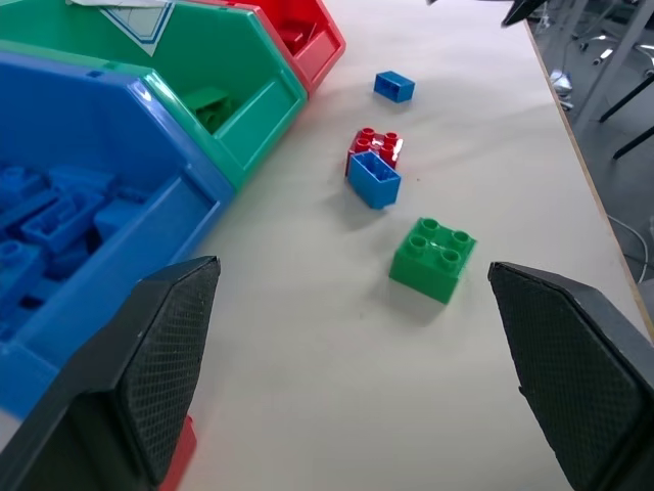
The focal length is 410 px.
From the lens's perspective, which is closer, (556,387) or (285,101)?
(556,387)

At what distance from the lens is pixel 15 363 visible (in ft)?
0.362

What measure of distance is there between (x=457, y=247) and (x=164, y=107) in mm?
149

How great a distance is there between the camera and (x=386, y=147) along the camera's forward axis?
25.7 cm

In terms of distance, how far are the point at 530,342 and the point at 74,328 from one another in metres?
0.128

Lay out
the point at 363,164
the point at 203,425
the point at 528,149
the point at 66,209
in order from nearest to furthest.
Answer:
1. the point at 203,425
2. the point at 66,209
3. the point at 363,164
4. the point at 528,149

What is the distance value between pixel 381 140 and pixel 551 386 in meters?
0.220

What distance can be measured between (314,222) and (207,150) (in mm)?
72

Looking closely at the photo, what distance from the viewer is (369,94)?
35.7 centimetres

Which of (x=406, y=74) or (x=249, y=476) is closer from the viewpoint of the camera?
(x=249, y=476)

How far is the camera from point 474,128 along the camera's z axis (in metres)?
0.322

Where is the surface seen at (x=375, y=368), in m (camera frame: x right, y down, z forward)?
(0.020, 0.051, 0.168)

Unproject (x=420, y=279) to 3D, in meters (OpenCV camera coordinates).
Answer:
(0.045, 0.016, 0.196)

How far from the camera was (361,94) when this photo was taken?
356 mm

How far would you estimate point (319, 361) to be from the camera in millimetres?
169

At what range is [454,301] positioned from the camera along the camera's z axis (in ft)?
0.651

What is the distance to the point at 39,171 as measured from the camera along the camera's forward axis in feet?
0.699

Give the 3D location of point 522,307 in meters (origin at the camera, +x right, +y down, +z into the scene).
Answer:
(0.043, 0.013, 0.088)

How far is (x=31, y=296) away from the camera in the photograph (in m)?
0.159

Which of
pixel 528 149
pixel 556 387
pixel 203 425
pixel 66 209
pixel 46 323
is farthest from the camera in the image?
pixel 528 149

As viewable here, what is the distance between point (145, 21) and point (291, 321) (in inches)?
8.94

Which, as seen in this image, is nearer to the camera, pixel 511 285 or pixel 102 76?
pixel 511 285

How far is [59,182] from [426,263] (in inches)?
7.19
